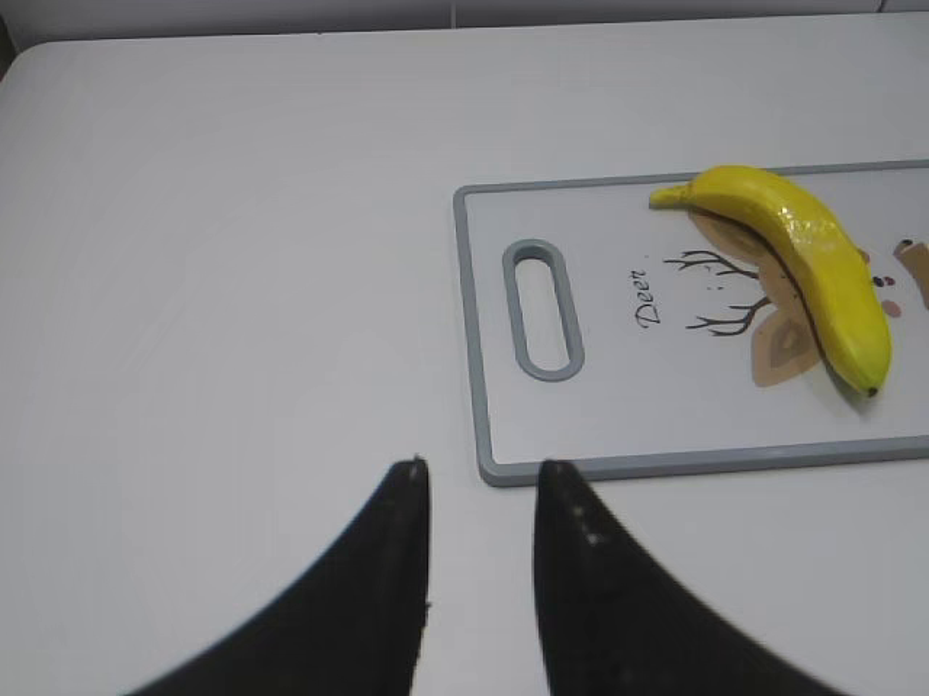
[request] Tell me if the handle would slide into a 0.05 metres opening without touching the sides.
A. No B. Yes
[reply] B.
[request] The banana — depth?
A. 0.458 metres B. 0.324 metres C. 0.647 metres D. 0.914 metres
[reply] A.
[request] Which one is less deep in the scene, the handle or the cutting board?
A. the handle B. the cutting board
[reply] B.
